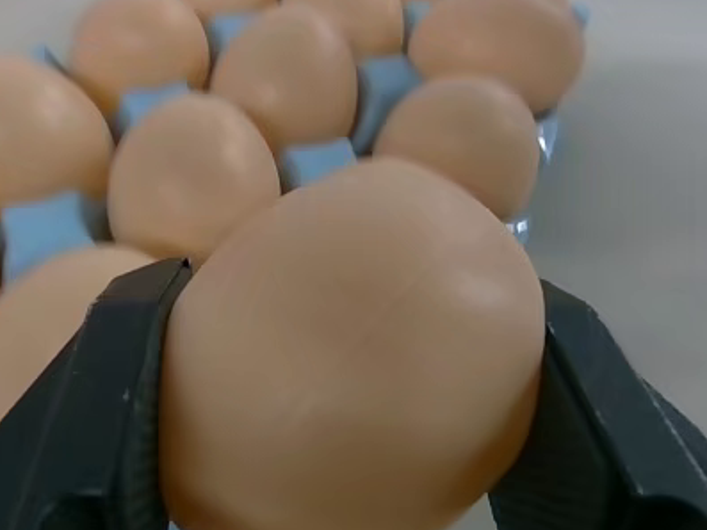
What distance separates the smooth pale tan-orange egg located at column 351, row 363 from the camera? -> roughly 6.8cm
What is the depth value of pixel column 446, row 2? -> roughly 20.2cm
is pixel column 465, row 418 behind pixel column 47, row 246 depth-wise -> no
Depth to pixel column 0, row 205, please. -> roughly 15.0cm
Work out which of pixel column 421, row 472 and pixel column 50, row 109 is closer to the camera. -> pixel column 421, row 472
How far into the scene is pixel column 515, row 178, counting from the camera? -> roughly 17.1cm
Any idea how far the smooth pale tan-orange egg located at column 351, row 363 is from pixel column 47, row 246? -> roughly 9.6cm
